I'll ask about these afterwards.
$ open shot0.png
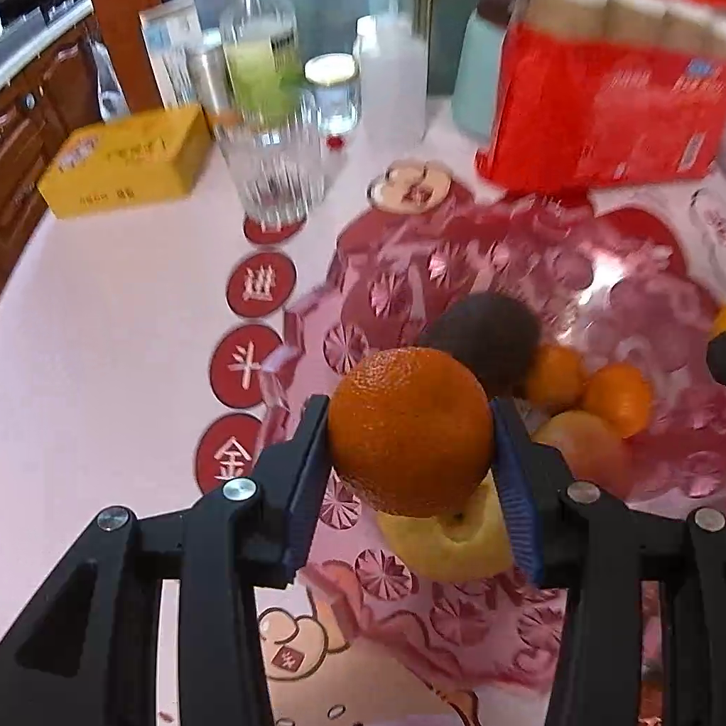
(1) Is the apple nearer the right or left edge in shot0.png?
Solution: right
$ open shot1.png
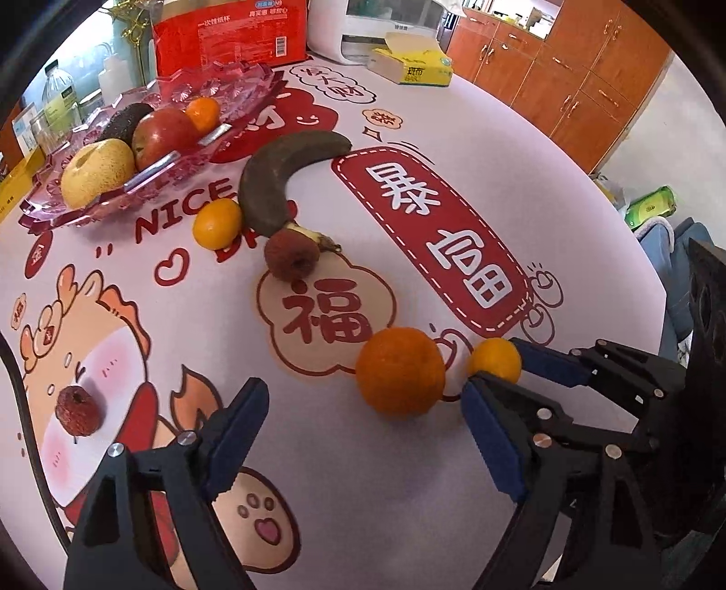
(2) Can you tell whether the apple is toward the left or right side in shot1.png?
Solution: left
